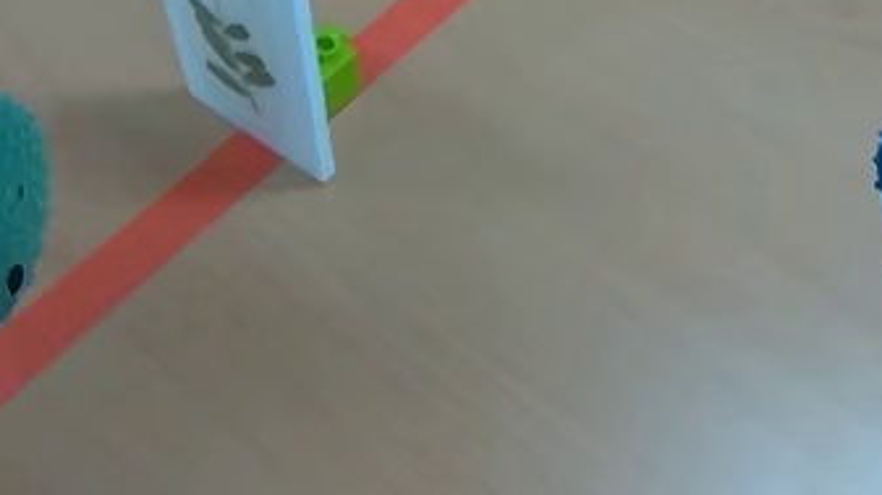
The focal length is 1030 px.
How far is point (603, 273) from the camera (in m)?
0.324
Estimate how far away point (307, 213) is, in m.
0.330
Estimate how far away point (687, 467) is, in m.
0.288
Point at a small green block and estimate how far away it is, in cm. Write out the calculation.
Position in the image: (338, 58)
Endpoints: (332, 28), (345, 103)
Size in the image = √((345 − 332)² + (103 − 28)²) = 76 px
Physical size ≈ 2.7 cm
Distance = focal length × physical size / size in the image = 1030 × 2.7 / 76 = 36.6 cm
